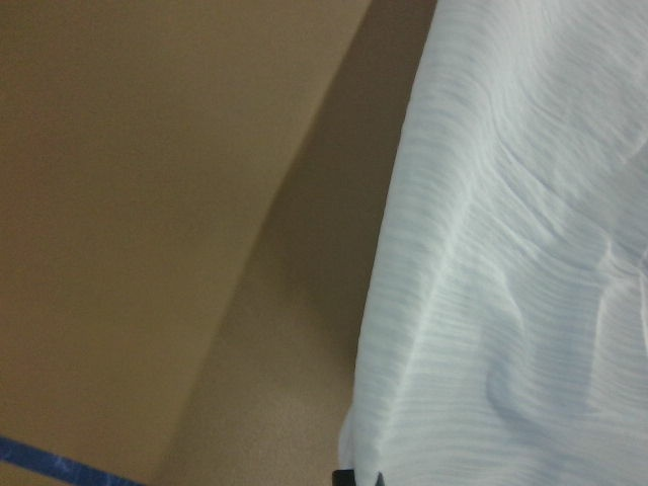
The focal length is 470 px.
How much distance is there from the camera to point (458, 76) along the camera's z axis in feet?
0.676

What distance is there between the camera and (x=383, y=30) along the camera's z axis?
196 millimetres

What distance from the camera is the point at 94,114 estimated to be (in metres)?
0.176

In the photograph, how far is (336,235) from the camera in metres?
0.198

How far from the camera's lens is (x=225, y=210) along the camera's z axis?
189 millimetres

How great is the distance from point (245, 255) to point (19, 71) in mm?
105

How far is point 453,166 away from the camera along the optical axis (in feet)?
0.684

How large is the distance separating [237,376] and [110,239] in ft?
0.242

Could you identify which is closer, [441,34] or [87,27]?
[87,27]

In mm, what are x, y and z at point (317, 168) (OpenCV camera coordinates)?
(-3, -32, 195)

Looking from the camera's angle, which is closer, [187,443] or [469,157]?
[187,443]

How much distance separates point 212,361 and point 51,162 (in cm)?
9.7

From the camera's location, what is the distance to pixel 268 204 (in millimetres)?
192

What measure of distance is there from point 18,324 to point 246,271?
8.6cm

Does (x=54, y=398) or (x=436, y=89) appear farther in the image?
(x=436, y=89)

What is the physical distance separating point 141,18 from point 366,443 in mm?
177

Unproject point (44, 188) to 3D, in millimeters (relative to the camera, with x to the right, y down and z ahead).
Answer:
(-104, -21, 174)

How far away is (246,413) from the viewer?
0.195 m

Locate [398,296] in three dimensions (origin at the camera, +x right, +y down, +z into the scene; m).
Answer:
(0.030, 0.021, 0.192)

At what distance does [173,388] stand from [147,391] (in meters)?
0.010

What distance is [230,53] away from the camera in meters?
0.184
